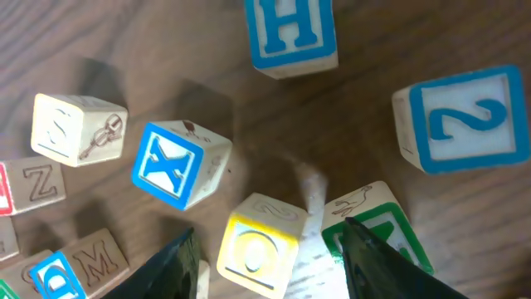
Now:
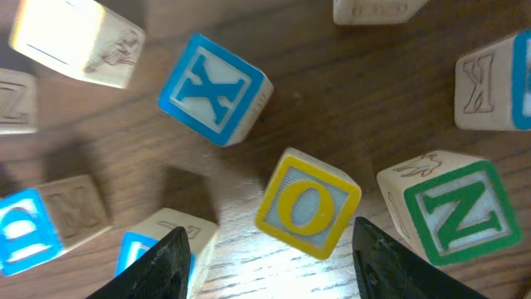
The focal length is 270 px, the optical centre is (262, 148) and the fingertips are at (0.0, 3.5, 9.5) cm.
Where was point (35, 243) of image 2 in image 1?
[68, 292]
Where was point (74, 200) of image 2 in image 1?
[95, 253]
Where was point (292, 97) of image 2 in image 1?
[249, 149]
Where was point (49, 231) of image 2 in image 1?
[75, 282]
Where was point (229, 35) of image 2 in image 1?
[190, 103]
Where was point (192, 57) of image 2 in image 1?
[148, 141]
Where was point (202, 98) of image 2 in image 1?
[161, 172]
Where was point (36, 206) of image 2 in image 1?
[64, 264]
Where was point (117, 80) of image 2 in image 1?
[111, 154]
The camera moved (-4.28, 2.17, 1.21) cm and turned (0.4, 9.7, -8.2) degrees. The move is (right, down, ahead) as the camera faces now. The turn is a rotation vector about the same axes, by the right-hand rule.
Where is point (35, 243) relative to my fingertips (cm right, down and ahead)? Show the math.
In image 1: (68, 292)
Lens distortion: small
Corrected for the turn = (68, 292) rotated by (-0.4, -9.7, 8.2) degrees = (-36, 281)
Disparity in x = -36 − 35 = -71 px
Pixels from centre = -36 − 262 = -298 px
Depth = (focal length × move right − pixels from centre × move ahead) / disparity = (270 × (-4.28) − (-298) × 1.21) / (-71) = (-1155.6 − (-360.58)) / (-71) = -795.02 / (-71) = 11.2 cm
Right of the camera = (x − centre x) × depth / focal length = (35 − 262) × 11.2 / 270 = -9.4 cm
Down from the camera = (y − centre y) × depth / focal length = (243 − 148) × 11.2 / 270 = 3.9 cm
From the fingertips = (right, down, depth) − fingertips = (-9.4, 3.9, 11.2) − (0.0, 3.5, 9.5) = (-9.4, 0.4, 1.7) cm
Is that point where the fingertips would close? no
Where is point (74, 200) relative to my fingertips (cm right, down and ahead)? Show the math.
In image 1: (95, 253)
Lens distortion: small
Corrected for the turn = (95, 253) rotated by (-0.4, -9.7, 8.2) degrees = (7, 238)
Disparity in x = 7 − 74 = -67 px
Pixels from centre = 7 − 262 = -255 px
Depth = (focal length × move right − pixels from centre × move ahead) / disparity = (270 × (-4.28) − (-255) × 1.21) / (-67) = (-1155.6 − (-308.55)) / (-67) = -847.05 / (-67) = 12.6 cm
Right of the camera ≈ -8.9 cm
Down from the camera ≈ 2.5 cm
From the fingertips = (right, down, depth) − fingertips = (-8.9, 2.5, 12.6) − (0.0, 3.5, 9.5) = (-8.9, -1.0, 3.1) cm
Is that point where the fingertips would close? no
